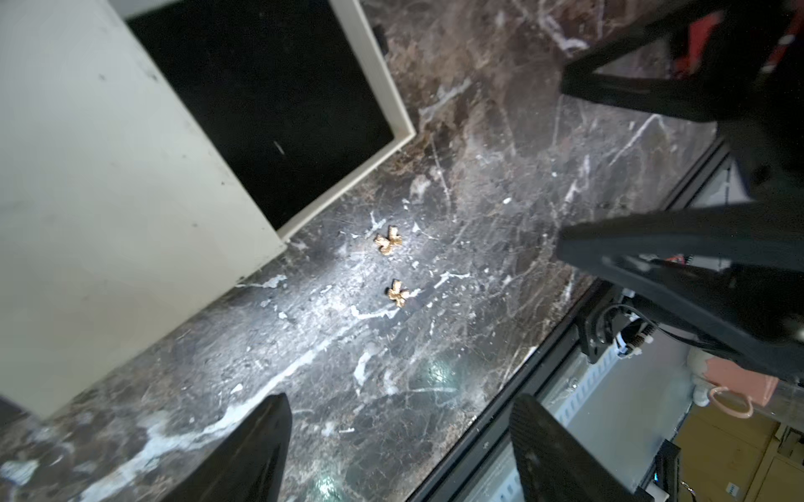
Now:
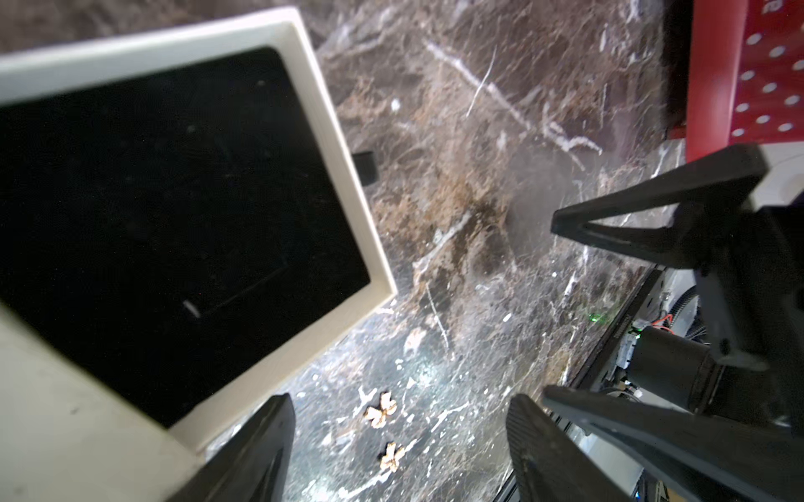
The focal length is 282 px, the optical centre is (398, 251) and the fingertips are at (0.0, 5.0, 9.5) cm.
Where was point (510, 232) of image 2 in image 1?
[509, 113]
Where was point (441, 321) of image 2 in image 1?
[443, 177]
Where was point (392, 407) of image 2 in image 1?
[398, 241]
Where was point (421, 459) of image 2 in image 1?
[425, 312]
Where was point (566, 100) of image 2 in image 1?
out of view
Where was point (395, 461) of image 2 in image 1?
[401, 298]
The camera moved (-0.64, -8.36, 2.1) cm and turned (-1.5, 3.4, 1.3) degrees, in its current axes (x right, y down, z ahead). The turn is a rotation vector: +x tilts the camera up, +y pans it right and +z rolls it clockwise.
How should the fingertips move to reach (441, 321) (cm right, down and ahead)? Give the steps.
Match in image 1: (443, 177)
Lens distortion: small
With the camera's turn undone = (443, 177) rotated by (1.5, -3.4, -1.3) degrees = (424, 169)
Shift in y = 169 - 321 = -152 px
Pixels from centre = 169 - 251 = -82 px
Depth = (focal length * move down - pixels from centre * move ahead) / shift = (282 * (-8.36) - (-82) * 2.1) / (-152) = (-2357.52 - (-172.2)) / (-152) = -2185.32 / (-152) = 14.4 cm
Right of the camera ≈ 2.2 cm
Down from the camera ≈ 3.4 cm
From the fingertips = (right, down, depth) - fingertips = (2.2, 3.4, 14.4) - (0.0, 5.0, 9.5) = (2.2, -1.6, 4.9) cm
Between the fingers? no
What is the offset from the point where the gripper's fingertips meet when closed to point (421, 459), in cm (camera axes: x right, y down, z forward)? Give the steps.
Match in image 1: (425, 312)
Lens distortion: small
With the camera's turn undone = (425, 312) rotated by (1.5, -3.4, -1.3) degrees = (409, 304)
Shift in y = 304 - 459 = -155 px
Pixels from centre = 304 - 251 = 53 px
Depth = (focal length * move down - pixels from centre * move ahead) / shift = (282 * (-8.36) - 53 * 2.1) / (-155) = (-2357.52 - 111.3) / (-155) = -2468.82 / (-155) = 15.9 cm
Right of the camera ≈ 1.3 cm
Down from the camera ≈ 11.0 cm
From the fingertips = (right, down, depth) - fingertips = (1.3, 11.0, 15.9) - (0.0, 5.0, 9.5) = (1.3, 6.0, 6.4) cm
Between the fingers? no
